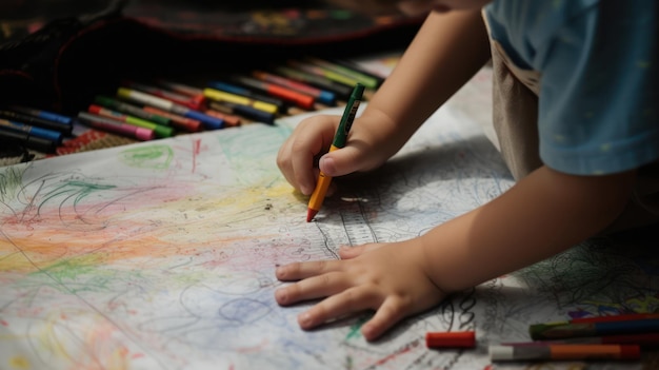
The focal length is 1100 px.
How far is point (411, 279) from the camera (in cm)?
81.9
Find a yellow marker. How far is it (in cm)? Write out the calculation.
Pixel: (334, 147)
Opposite edges: (307, 221), (360, 83)
Span in pixels = sqrt((360 - 307)^2 + (221 - 83)^2) = 148 px
Real span: about 12.2 cm
Distance = focal length * real span / span in pixels = 1100 * 12.2 / 148 = 90.7 cm
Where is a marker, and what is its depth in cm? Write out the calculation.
Pixel: (563, 352)
Opposite edges: (490, 353), (640, 351)
Span in pixels = sqrt((640 - 490)^2 + (353 - 351)^2) = 150 px
Real span: about 10.7 cm
Distance = focal length * real span / span in pixels = 1100 * 10.7 / 150 = 78.5 cm
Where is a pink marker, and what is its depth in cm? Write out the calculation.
Pixel: (117, 127)
Opposite edges: (78, 116), (155, 137)
Span in pixels = sqrt((155 - 78)^2 + (137 - 116)^2) = 80 px
Real span: about 7.5 cm
Distance = focal length * real span / span in pixels = 1100 * 7.5 / 80 = 103.1 cm
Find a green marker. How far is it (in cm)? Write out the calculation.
Pixel: (133, 120)
Opposite edges: (90, 106), (173, 134)
Span in pixels = sqrt((173 - 90)^2 + (134 - 106)^2) = 88 px
Real span: about 8.2 cm
Distance = focal length * real span / span in pixels = 1100 * 8.2 / 88 = 102.5 cm
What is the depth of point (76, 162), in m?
0.970
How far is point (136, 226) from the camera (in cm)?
89.7
